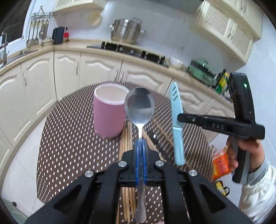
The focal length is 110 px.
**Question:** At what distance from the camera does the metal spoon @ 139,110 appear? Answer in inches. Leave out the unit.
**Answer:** 5.3

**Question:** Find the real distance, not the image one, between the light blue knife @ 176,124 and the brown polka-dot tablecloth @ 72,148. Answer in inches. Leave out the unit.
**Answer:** 10.0

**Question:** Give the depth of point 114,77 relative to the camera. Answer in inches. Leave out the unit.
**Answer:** 33.9

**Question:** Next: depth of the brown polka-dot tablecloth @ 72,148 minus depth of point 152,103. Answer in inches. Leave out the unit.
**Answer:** 2.7

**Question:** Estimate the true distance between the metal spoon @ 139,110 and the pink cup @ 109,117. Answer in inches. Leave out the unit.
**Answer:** 4.2

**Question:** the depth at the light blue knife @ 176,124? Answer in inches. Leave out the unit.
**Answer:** 9.6

